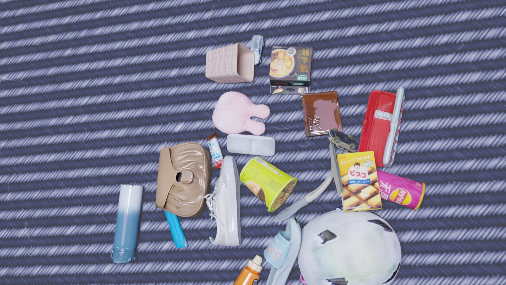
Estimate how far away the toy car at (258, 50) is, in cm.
104.5
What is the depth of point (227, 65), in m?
0.97
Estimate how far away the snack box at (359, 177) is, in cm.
87.4
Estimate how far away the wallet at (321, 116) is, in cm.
98.7
